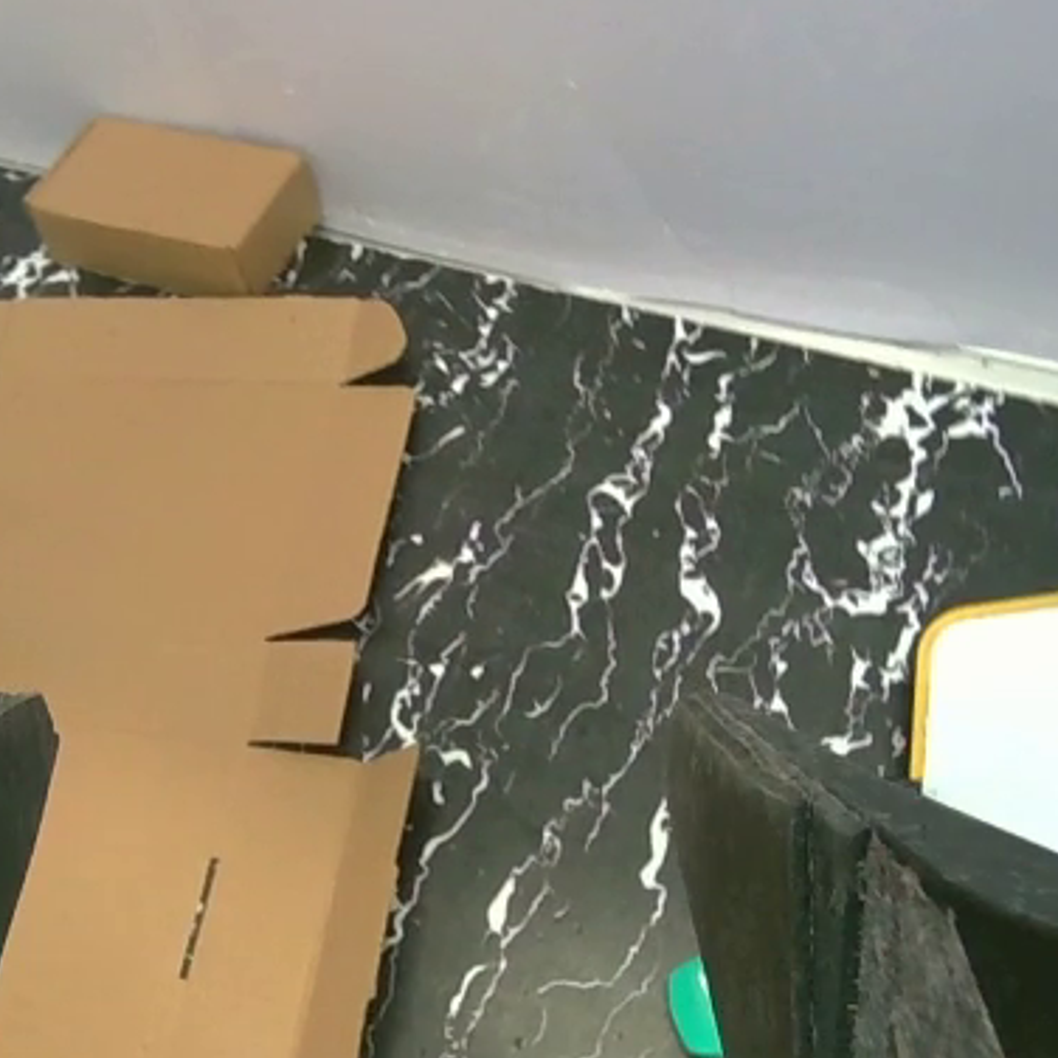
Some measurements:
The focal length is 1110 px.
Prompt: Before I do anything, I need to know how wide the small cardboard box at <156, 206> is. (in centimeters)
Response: ~10.9 cm.

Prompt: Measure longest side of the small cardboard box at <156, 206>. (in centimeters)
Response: ~19.5 cm.

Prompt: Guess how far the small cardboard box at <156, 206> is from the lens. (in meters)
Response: ~0.736 m.

